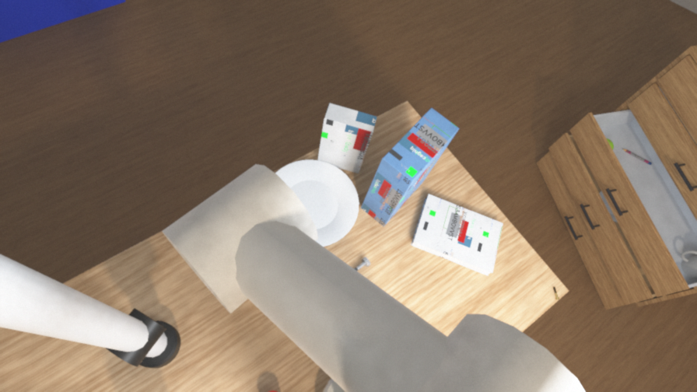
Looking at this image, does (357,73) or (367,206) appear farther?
(357,73)

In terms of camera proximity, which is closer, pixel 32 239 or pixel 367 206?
pixel 367 206

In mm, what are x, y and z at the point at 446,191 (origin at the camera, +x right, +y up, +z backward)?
(218, 10, -957)

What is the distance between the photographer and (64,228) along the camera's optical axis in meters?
1.484

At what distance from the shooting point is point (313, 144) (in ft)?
5.792

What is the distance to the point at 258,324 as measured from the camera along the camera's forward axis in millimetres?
785

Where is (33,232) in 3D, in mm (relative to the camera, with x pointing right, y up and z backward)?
(-1077, -126, -1464)

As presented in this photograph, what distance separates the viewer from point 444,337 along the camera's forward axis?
32.5cm

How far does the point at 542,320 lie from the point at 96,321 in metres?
1.558

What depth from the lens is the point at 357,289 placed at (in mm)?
349

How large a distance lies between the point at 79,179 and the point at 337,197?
1.166 metres

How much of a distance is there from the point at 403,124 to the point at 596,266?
3.664ft

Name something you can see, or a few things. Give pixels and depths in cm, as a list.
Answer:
- box [345,137]: 82.9 cm
- book [457,235]: 89.2 cm

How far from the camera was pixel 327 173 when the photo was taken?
0.921m

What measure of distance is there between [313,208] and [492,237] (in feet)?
1.256

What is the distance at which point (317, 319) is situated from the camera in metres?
0.339

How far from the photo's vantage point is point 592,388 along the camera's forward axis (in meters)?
1.514
